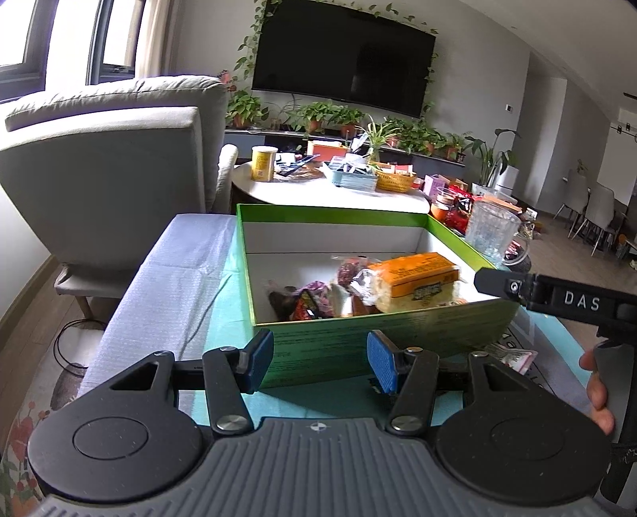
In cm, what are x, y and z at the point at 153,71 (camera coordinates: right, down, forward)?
(-121.6, -145.8, 162.1)

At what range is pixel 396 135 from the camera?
248.8cm

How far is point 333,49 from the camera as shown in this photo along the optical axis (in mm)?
2079

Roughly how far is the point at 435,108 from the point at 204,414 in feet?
10.400

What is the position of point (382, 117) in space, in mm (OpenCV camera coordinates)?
(624, -1423, 2529)

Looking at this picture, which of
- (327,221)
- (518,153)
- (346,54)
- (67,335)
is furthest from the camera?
(518,153)

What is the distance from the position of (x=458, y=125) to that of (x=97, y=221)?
10.634 ft

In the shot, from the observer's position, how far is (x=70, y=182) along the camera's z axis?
0.465 metres

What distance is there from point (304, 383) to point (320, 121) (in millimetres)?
2486

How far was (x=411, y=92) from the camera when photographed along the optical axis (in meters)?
2.403

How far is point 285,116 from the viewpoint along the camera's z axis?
2.388 meters

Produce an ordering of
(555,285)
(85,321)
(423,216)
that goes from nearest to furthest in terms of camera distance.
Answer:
(555,285) → (423,216) → (85,321)

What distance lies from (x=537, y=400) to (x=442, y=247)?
372 millimetres

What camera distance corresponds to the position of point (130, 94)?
1.476ft

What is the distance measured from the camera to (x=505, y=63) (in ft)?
7.523

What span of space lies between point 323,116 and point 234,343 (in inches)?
96.64

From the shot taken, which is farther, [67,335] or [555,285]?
[67,335]

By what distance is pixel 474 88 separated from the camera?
2.446 meters

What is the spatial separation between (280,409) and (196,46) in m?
2.758

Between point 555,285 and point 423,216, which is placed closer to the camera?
point 555,285

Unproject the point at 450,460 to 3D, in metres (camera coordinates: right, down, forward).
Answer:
(0.025, 0.037, 0.043)

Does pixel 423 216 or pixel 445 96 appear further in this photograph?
pixel 445 96

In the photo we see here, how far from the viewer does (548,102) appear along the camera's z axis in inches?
105.14
